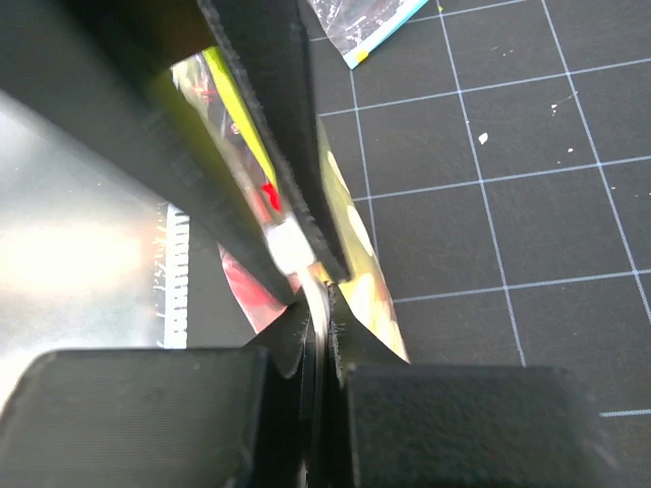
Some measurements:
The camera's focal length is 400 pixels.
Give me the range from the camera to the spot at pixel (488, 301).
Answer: 34.7 cm
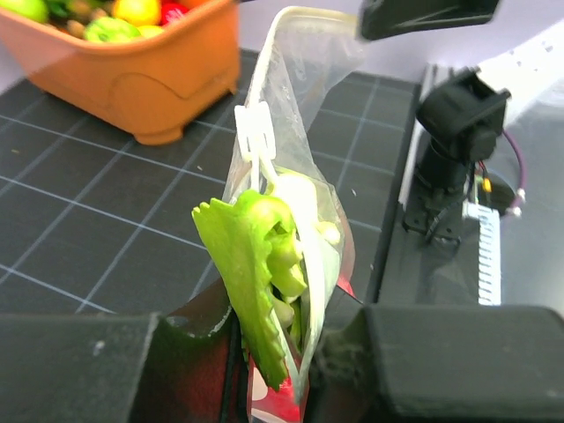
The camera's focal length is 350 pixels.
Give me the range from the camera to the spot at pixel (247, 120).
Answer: 9.1 cm
